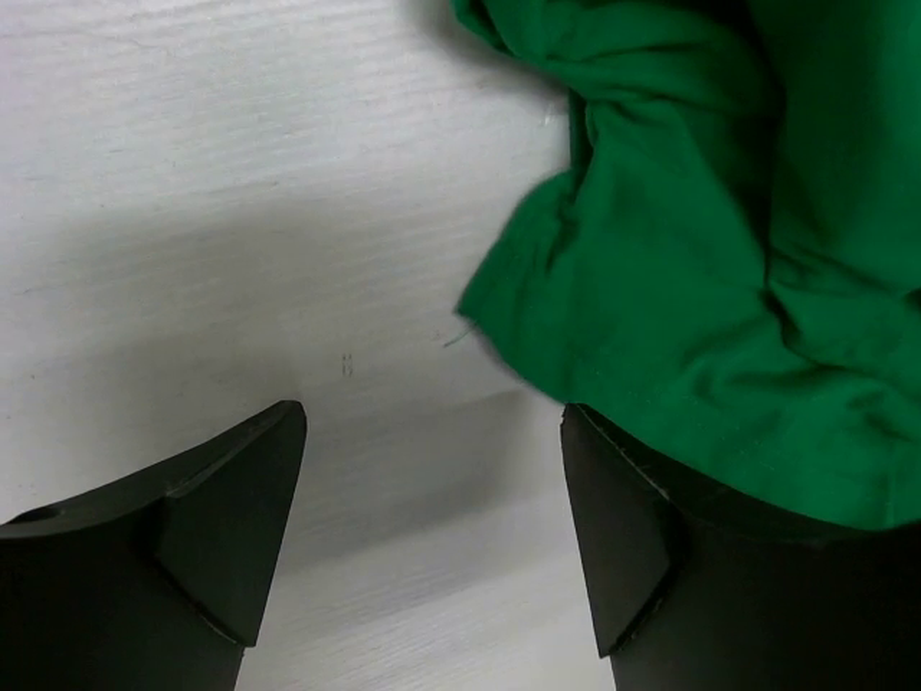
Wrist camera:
1. How far left or right should I steer the arm to line up with the green cloth at 720,259? Give it in cm. Return JSON. Count right as positive.
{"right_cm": 8.4}
2. how far in front of the tool tip is the green cloth at 720,259, along the approach
Give it in cm. Return JSON.
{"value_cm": 4.4}
